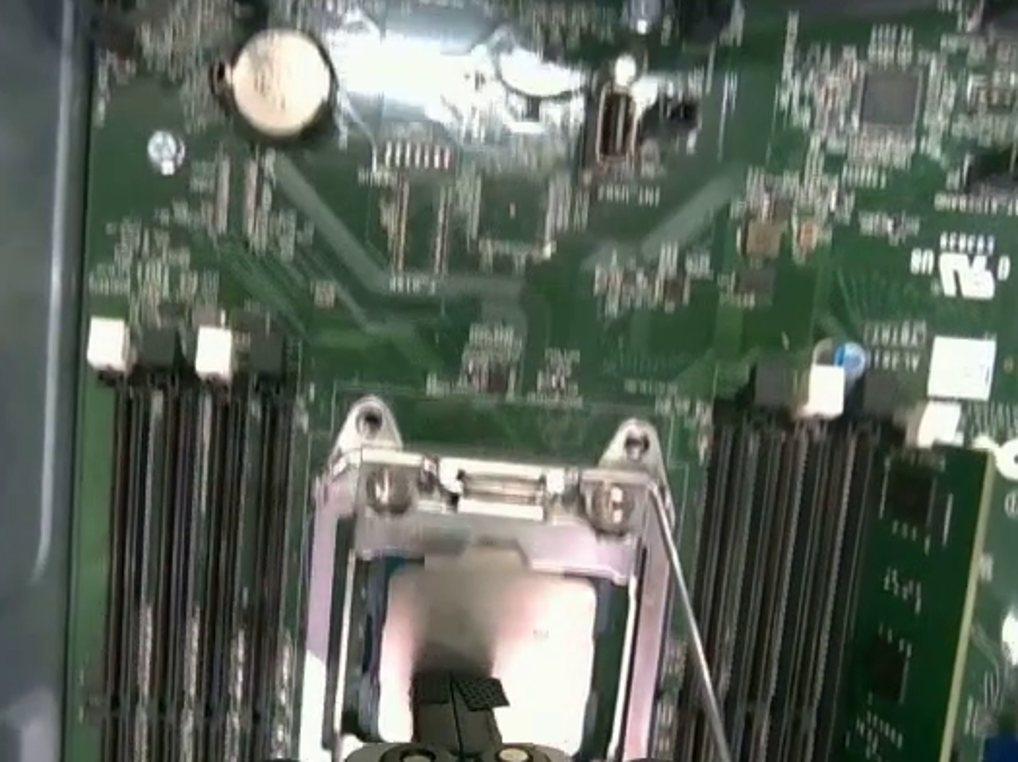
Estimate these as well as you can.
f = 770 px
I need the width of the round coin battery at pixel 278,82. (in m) about 0.022m
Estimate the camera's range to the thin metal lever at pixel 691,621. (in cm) about 16.5cm
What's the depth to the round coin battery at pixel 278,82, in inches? about 6.0in
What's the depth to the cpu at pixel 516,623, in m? about 0.159m
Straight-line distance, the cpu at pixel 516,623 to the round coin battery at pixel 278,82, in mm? about 120mm
